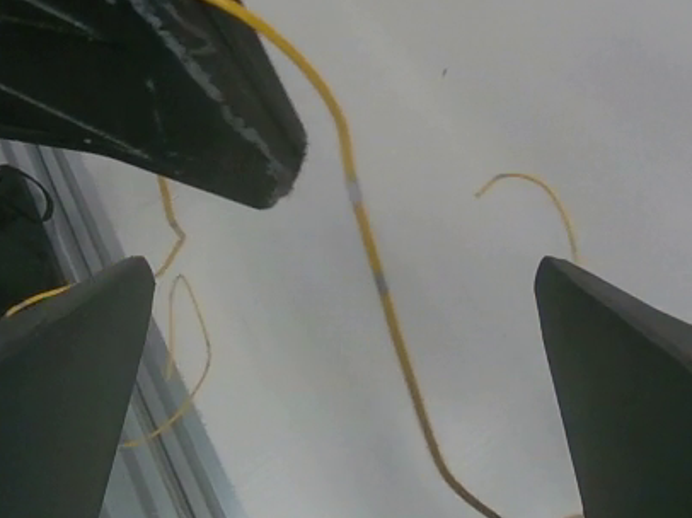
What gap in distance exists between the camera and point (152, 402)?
1.502 feet

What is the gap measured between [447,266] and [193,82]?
363mm

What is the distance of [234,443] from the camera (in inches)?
17.17

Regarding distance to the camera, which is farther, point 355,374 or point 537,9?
point 537,9

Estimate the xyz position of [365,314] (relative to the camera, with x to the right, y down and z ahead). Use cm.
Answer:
(1.4, 3.4, 44.3)

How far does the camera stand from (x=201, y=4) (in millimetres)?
82

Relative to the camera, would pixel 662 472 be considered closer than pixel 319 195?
Yes

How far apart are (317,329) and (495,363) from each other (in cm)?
11.5

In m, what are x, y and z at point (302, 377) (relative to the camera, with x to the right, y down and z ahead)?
(-0.027, 0.074, 0.439)

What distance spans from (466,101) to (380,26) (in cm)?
9.5

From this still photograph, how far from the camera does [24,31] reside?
3.56 inches

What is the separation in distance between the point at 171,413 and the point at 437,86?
0.961 feet

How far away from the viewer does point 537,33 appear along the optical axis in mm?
482

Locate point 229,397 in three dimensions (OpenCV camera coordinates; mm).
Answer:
(-75, 89, 445)

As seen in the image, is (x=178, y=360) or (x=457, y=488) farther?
(x=178, y=360)

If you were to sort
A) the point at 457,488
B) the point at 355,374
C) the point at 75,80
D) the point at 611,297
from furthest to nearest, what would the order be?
the point at 355,374 > the point at 457,488 > the point at 611,297 > the point at 75,80

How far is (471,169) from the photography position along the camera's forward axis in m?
0.46

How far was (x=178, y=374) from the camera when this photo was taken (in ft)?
1.50

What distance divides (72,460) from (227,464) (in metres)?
0.33

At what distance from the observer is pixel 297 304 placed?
455 millimetres

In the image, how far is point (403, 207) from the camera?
1.511ft

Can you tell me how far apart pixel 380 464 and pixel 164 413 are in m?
0.15

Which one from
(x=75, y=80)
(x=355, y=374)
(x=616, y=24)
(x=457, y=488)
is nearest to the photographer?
(x=75, y=80)
